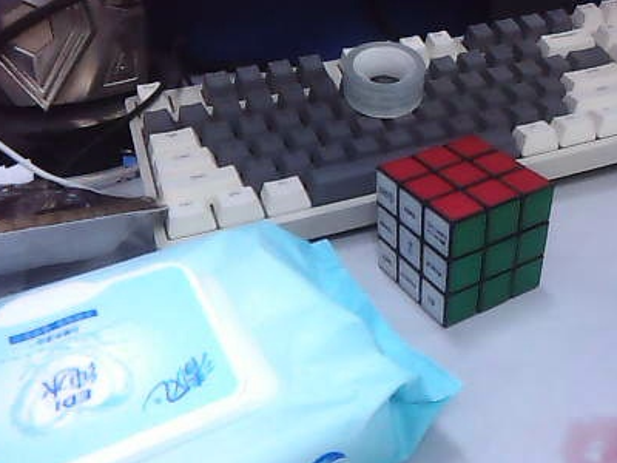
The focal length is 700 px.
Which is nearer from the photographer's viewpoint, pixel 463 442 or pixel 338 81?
pixel 463 442

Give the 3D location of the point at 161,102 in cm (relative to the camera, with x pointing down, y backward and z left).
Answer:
(-7.6, -43.0, 8.6)

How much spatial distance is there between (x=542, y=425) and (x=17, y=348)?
18.5 centimetres

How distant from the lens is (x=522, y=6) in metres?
0.51

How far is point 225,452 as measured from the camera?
201 mm

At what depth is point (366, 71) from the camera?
0.42 m

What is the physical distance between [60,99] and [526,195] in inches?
11.56

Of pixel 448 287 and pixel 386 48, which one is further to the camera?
pixel 386 48

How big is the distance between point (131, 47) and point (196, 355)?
0.924 ft

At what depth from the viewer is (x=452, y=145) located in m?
0.32

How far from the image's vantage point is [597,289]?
1.034 feet

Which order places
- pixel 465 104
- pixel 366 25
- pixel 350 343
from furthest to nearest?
1. pixel 366 25
2. pixel 465 104
3. pixel 350 343

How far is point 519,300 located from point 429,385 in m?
0.10

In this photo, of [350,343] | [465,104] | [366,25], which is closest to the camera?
[350,343]

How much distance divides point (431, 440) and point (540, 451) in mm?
40

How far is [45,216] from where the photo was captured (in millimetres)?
309

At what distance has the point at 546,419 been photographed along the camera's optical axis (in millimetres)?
259

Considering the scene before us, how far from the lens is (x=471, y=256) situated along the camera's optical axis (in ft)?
0.95

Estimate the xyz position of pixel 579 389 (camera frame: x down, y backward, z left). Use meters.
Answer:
(0.063, -0.269, -0.108)

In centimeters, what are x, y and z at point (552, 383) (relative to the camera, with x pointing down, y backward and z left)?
(6.2, -27.3, -9.9)

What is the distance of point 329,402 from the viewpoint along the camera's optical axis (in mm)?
213

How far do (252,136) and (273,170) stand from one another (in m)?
0.04

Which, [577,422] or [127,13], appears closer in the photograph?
[577,422]
